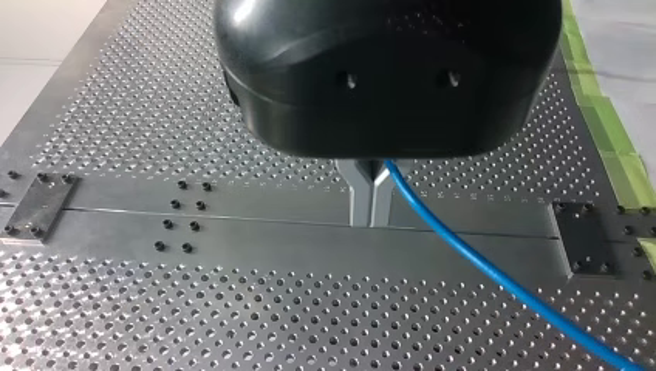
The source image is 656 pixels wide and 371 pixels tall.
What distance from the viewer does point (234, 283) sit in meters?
0.493

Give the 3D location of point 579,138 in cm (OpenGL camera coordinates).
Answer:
(33.4, 8.4, -64.0)

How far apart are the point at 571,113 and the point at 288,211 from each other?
432 mm

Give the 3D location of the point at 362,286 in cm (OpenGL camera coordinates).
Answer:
(3.1, -9.1, -49.3)

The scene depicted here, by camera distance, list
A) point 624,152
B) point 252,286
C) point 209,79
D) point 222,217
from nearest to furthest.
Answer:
point 252,286, point 222,217, point 624,152, point 209,79

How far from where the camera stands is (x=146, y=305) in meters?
0.476

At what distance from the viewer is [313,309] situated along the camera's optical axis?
0.475 meters

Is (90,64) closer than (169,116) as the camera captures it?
No

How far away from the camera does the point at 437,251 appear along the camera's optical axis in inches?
20.56

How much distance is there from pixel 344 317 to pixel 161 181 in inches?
11.27

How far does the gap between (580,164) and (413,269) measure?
0.922 ft

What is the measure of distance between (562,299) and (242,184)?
381 mm

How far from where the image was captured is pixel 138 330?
1.507 ft

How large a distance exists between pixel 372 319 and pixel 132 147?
387 millimetres

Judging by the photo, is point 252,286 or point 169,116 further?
point 169,116

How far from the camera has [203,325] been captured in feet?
1.520

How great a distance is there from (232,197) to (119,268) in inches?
5.74

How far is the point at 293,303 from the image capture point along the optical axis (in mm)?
479

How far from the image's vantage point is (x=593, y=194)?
1.899 ft

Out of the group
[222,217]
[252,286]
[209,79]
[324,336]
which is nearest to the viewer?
[324,336]

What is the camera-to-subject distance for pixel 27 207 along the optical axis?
1.792ft

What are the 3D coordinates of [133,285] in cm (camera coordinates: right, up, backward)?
(-20.7, -8.9, -49.1)
